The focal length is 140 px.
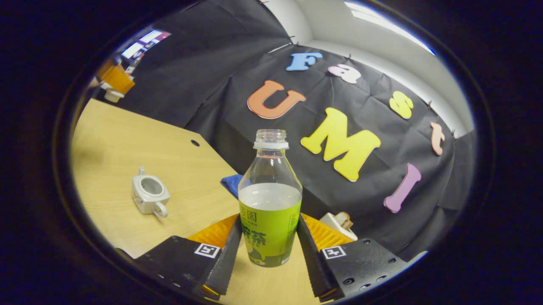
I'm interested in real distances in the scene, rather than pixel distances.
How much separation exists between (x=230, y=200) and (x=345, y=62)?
1.467m

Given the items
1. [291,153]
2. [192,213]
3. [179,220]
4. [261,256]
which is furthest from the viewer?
[291,153]

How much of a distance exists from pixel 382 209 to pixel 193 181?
2.772ft

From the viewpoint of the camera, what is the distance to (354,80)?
0.748m

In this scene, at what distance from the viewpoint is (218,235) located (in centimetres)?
8.7

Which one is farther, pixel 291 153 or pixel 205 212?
pixel 291 153

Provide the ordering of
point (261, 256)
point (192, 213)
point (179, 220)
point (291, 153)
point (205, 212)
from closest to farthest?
1. point (261, 256)
2. point (179, 220)
3. point (192, 213)
4. point (205, 212)
5. point (291, 153)

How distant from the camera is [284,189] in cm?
11.0

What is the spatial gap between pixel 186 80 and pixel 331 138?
1.107 m

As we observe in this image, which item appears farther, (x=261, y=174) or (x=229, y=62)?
(x=229, y=62)

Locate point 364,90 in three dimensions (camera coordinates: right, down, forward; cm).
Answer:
(65.2, -53.7, 70.3)

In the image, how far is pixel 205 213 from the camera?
0.283m

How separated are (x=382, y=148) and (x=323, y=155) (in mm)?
349

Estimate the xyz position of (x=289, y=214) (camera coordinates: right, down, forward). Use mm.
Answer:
(14, 57, 106)

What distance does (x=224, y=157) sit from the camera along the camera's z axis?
2.671ft

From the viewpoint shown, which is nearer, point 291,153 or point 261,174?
point 261,174

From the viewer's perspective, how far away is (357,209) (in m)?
0.519

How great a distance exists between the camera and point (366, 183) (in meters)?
0.538

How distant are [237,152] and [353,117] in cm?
72.5

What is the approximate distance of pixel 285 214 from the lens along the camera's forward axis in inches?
4.08

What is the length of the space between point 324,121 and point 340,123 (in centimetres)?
9.6

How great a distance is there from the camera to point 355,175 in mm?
570

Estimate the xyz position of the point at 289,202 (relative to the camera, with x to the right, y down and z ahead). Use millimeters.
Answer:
(13, 44, 107)
